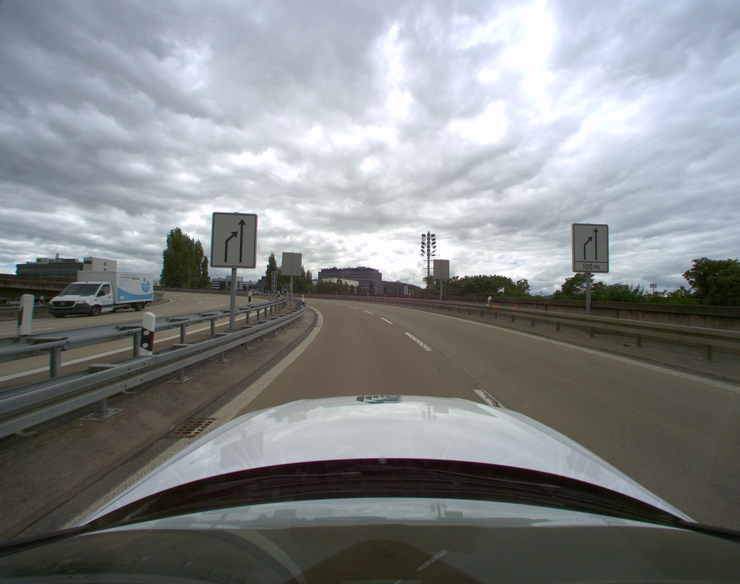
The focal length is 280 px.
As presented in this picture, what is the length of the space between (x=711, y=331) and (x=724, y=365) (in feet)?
1.99

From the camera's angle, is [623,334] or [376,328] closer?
[623,334]

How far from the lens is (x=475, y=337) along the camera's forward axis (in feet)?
28.3

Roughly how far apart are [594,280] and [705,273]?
15.0 m

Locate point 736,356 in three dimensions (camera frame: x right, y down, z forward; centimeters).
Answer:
(716, 128, 548)

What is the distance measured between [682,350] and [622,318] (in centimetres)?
116

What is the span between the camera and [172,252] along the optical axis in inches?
2620

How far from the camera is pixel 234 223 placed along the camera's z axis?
26.9ft

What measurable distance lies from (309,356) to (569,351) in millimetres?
6181

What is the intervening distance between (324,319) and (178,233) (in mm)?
72358

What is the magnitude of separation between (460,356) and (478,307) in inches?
342

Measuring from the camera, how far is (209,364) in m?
5.65

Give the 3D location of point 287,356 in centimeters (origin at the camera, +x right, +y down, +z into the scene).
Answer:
(-214, 159, 679)

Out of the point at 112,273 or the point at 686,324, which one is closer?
the point at 686,324

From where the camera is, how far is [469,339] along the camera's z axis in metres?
8.29

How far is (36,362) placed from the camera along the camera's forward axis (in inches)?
206

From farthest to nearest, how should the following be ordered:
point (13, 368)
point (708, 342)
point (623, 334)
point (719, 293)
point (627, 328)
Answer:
point (719, 293), point (623, 334), point (627, 328), point (708, 342), point (13, 368)

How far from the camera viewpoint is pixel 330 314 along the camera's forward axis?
64.8 feet

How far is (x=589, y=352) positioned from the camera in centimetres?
635

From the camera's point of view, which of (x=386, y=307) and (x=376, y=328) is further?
(x=386, y=307)

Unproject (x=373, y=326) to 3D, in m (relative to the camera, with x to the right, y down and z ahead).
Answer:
(-0.09, 1.58, 12.40)

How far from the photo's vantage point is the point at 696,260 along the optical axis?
147 feet

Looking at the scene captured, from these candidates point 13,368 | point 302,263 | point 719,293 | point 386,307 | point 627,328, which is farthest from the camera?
point 719,293
